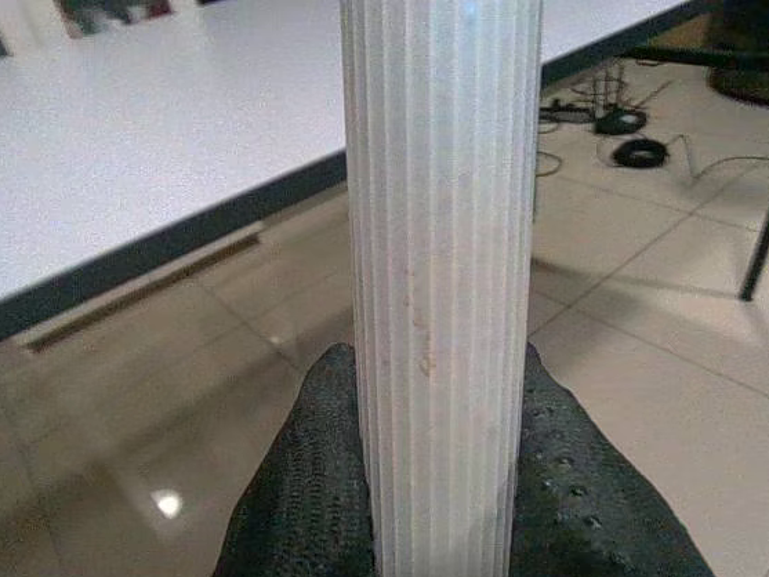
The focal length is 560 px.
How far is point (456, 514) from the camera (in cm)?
6.5
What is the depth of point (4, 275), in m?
0.26
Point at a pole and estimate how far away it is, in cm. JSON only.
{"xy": [442, 72], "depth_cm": 5.5}
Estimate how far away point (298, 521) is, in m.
0.06
